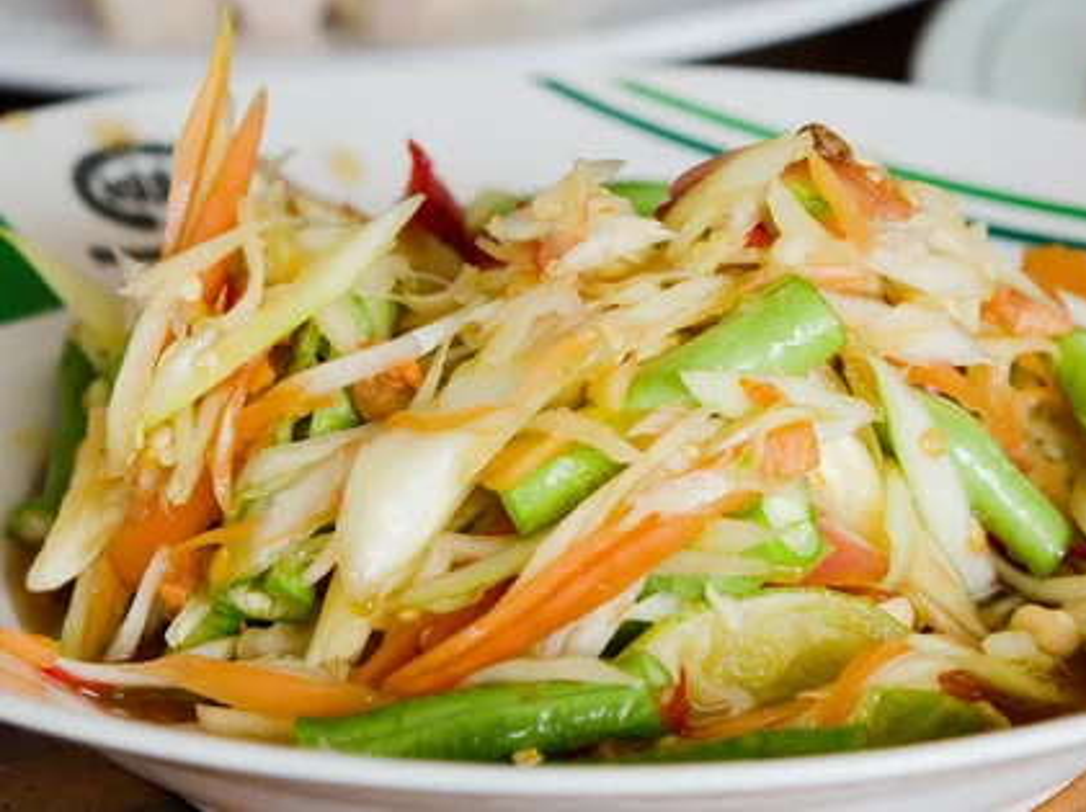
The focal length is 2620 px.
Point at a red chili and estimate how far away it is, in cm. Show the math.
Location: (439, 210)
Endpoints: (408, 143), (481, 266)
Span in pixels = sqrt((481 - 408)^2 + (266 - 143)^2) = 143 px
Real span: about 2.1 cm
Distance from the camera = focal length * real span / span in pixels = 2620 * 2.1 / 143 = 38.5 cm
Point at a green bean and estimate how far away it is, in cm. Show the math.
Location: (493, 723)
Endpoints: (295, 738), (659, 710)
Span in pixels = sqrt((659 - 295)^2 + (738 - 710)^2) = 365 px
Real span: about 4.4 cm
Distance from the camera = focal length * real span / span in pixels = 2620 * 4.4 / 365 = 31.6 cm
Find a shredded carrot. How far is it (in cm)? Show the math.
Location: (558, 594)
Endpoints: (393, 692), (749, 493)
Span in pixels = sqrt((749 - 393)^2 + (692 - 493)^2) = 408 px
Real span: about 5.1 cm
Distance from the camera = focal length * real span / span in pixels = 2620 * 5.1 / 408 = 32.7 cm
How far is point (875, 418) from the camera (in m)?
0.35
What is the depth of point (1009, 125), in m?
0.46
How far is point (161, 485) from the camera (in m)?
0.35
